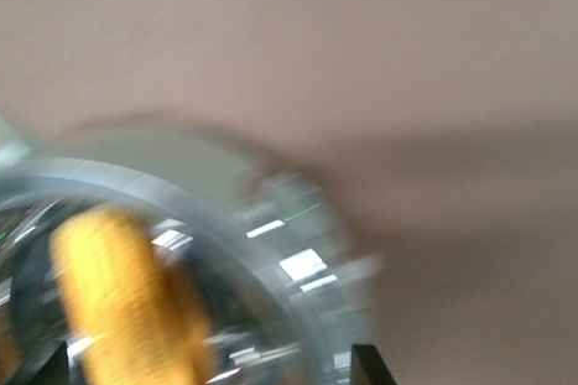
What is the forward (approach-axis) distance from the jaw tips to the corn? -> about 5 cm
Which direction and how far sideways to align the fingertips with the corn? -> left: 4 cm
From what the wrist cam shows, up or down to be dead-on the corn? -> down
